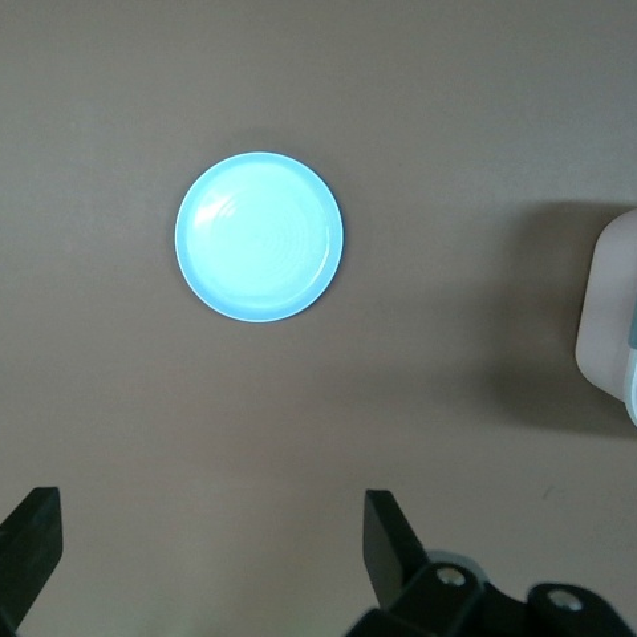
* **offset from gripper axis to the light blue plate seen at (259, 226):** Right by 2.6 cm / up by 13.5 cm.
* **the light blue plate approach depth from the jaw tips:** 42.6 cm.
